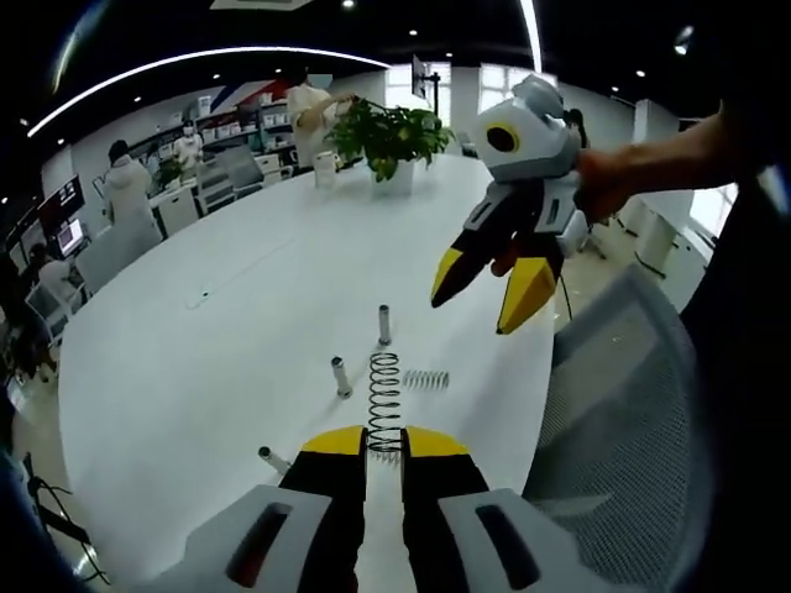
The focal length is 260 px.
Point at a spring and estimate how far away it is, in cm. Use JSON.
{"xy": [415, 379], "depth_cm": 29.2}
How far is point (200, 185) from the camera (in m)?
2.07
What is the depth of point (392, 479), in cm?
20.5
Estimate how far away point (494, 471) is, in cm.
20.3
